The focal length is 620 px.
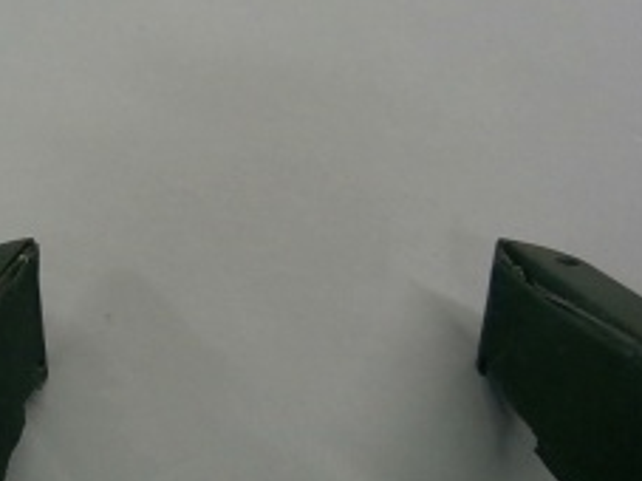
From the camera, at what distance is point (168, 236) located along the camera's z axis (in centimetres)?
11.4

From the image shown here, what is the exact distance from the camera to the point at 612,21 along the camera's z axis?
161 millimetres

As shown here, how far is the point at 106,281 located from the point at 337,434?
0.05m

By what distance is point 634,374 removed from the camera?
6.9 cm

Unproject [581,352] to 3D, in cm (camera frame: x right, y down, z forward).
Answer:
(2.9, 1.3, 7.6)

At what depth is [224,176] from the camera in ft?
0.40

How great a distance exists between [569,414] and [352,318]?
0.137 feet

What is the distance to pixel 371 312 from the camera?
0.11 metres

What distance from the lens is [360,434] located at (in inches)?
4.06

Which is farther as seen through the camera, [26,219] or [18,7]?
[18,7]

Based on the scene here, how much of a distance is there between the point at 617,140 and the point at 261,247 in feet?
0.27

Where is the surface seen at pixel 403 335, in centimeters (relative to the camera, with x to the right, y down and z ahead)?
(1.4, 1.7, 11.3)

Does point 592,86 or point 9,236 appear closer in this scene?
point 9,236

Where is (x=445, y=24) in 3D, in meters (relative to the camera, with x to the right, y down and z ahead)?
(0.028, -0.051, 0.153)

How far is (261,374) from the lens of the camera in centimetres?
10.5

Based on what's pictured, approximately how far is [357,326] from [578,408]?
4.2cm

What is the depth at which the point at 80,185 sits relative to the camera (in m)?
0.12

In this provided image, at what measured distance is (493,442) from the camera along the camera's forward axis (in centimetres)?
10.7

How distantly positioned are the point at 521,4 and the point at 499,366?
0.10 m

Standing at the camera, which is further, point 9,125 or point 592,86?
point 592,86

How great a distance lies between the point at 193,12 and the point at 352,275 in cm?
7.5
